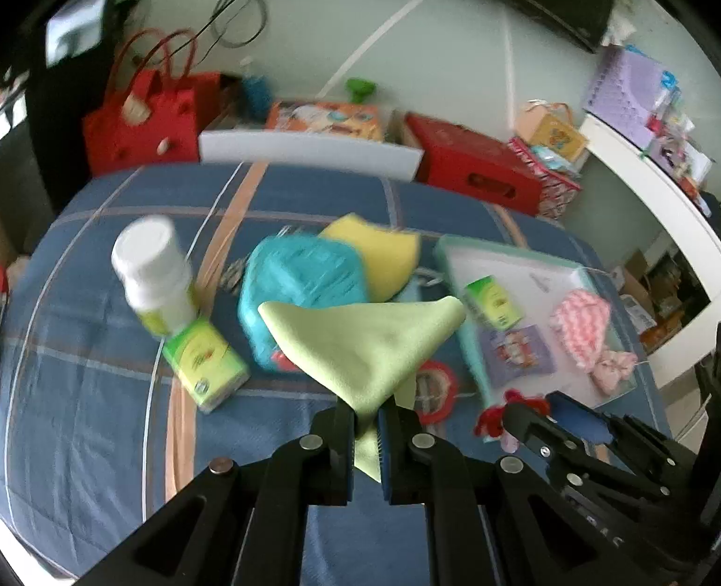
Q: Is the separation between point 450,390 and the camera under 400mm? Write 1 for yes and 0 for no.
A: 1
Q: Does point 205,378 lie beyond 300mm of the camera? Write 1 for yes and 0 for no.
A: 0
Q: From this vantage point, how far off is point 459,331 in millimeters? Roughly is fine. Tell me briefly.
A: 279mm from the camera.
